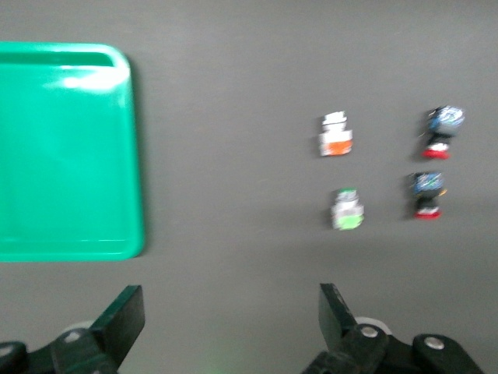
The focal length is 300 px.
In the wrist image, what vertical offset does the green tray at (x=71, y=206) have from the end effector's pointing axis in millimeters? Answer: Just 7 millimetres up.
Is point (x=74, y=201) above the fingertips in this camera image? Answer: Yes.
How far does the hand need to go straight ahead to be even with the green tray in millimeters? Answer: 334 millimetres or so.
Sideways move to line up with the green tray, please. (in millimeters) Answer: About 288 millimetres to the left, I think.
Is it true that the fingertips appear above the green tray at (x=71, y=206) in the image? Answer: No.
